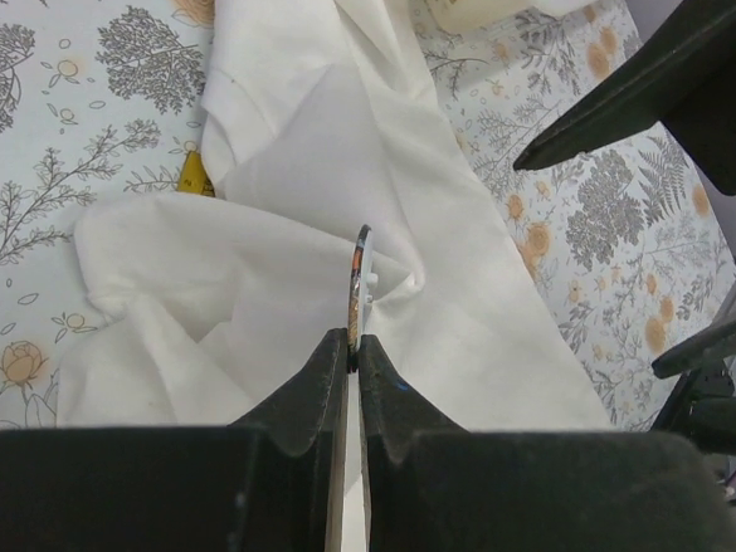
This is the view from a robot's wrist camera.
distance from camera to pixel [731, 298]? 64.6 centimetres
How far into the scene is pixel [496, 194], counting from the camera? 42.7 centimetres
Depth estimate for pixel [635, 301], please. 52.4 centimetres
Give me the direct distance from pixel [731, 298] to pixel [29, 497]. 79.1 centimetres
how far is it pixel [461, 325] to pixel [635, 301] 25.5 centimetres
depth check: pixel [461, 325] beyond pixel [29, 497]? Answer yes or no. yes
